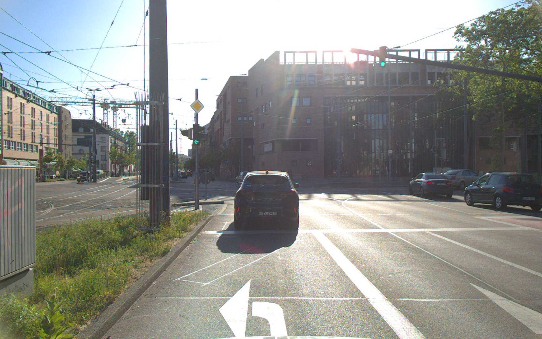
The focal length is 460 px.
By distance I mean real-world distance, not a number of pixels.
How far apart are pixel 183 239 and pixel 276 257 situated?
2.38 metres

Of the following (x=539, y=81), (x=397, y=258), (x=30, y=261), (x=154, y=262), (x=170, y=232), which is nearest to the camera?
(x=30, y=261)

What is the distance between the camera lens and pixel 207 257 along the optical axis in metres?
7.92

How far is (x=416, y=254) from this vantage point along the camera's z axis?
840cm

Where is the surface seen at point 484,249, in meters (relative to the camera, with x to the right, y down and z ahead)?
(4.13, 1.55, 9.00)

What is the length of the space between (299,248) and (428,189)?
19087 mm

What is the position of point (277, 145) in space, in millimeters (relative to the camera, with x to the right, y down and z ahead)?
(413, -3400, 76236)

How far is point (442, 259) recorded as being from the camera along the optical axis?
7.91 m

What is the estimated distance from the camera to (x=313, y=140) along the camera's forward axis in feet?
252

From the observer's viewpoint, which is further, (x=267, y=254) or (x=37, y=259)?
(x=267, y=254)

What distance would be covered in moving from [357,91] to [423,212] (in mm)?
59606

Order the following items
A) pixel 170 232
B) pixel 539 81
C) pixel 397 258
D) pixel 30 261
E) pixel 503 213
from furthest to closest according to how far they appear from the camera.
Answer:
pixel 539 81 → pixel 503 213 → pixel 170 232 → pixel 397 258 → pixel 30 261

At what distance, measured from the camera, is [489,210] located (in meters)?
17.7

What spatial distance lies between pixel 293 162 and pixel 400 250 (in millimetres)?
66209

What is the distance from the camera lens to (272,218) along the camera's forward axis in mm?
11116

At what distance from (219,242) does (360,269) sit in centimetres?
358

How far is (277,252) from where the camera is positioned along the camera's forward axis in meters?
8.47

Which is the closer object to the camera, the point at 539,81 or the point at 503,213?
the point at 503,213

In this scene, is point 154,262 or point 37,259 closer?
point 37,259

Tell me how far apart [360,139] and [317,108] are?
8492mm

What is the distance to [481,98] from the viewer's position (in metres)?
40.2

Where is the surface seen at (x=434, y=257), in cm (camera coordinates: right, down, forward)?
(284, 154, 813)

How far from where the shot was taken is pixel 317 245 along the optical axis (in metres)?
9.29
